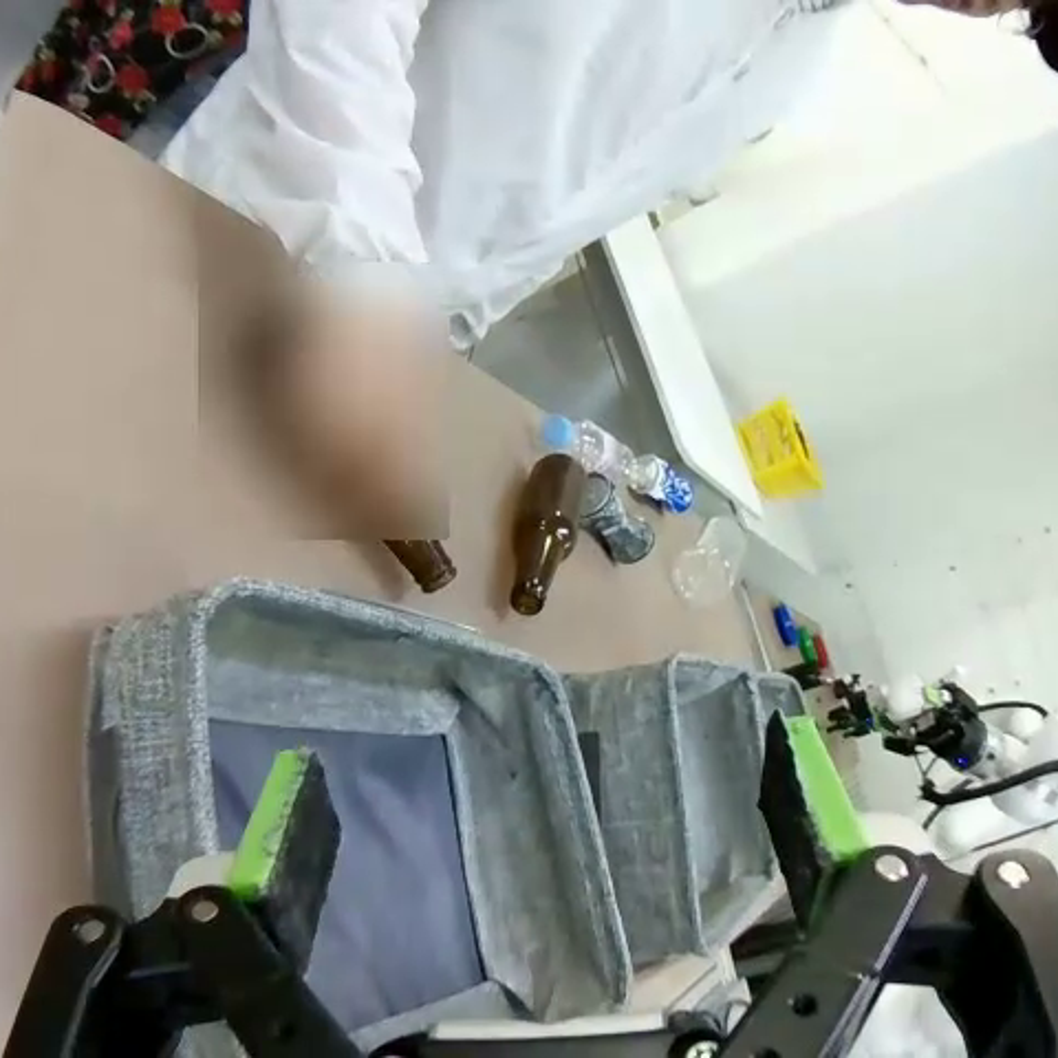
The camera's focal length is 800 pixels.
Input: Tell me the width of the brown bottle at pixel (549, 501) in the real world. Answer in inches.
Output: About 2.0 in.
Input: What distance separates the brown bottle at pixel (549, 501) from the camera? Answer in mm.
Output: About 663 mm from the camera.
